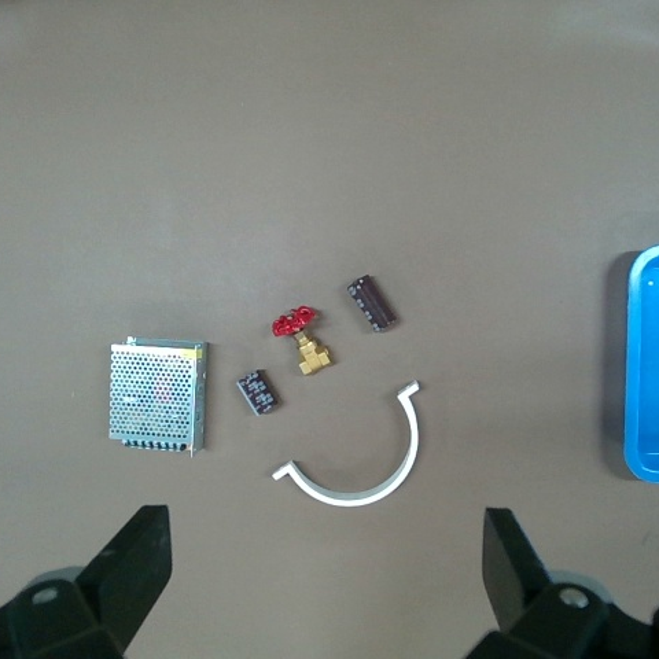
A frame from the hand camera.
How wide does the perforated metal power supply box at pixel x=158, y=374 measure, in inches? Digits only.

4.2

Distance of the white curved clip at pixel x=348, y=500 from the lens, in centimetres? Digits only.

61.6

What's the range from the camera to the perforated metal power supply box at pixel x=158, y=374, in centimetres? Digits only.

60.0

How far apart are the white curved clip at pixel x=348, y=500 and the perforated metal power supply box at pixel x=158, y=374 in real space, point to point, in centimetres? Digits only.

26.0

